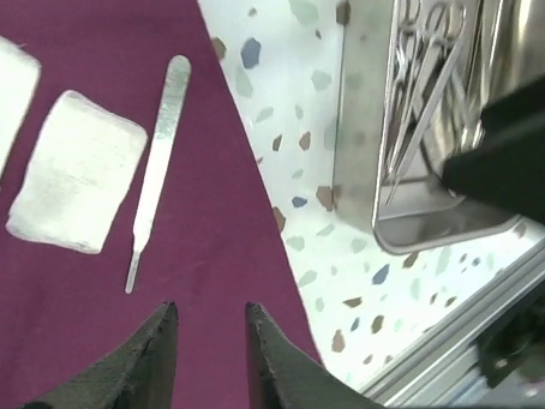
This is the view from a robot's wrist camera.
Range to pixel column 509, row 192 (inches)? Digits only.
6
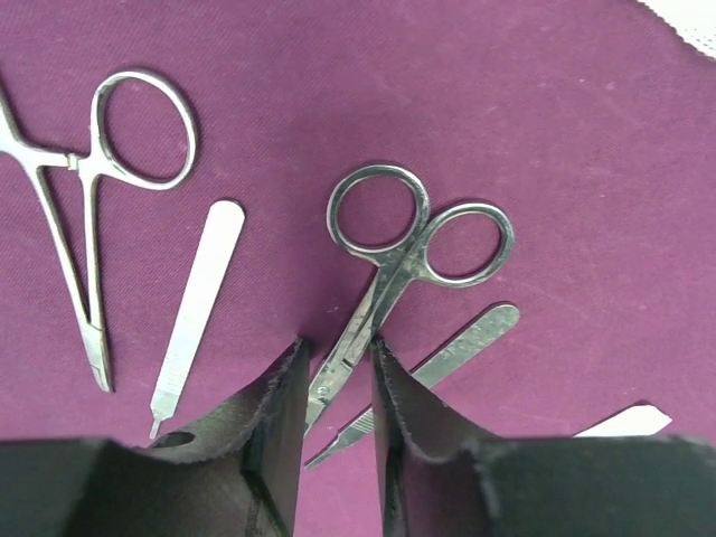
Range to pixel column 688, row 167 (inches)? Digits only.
4
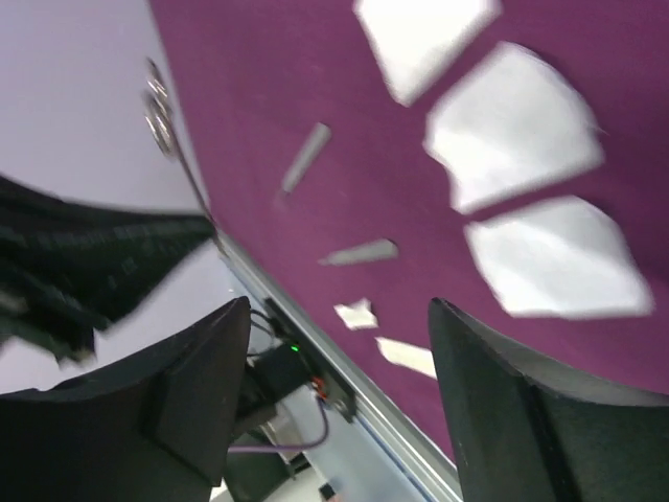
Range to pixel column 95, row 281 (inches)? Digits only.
9
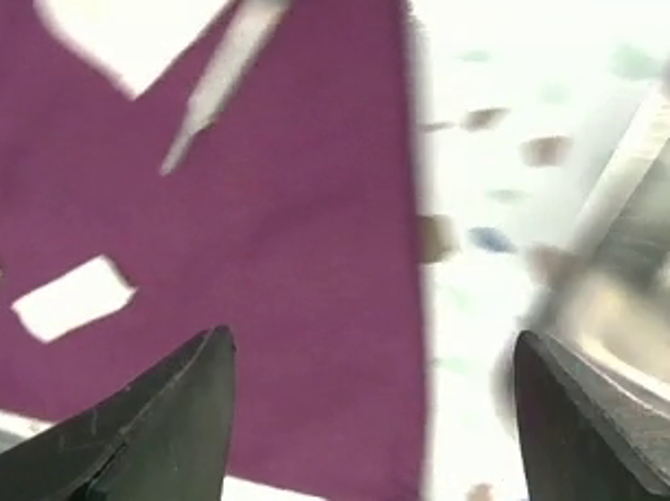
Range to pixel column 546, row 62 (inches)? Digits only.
9
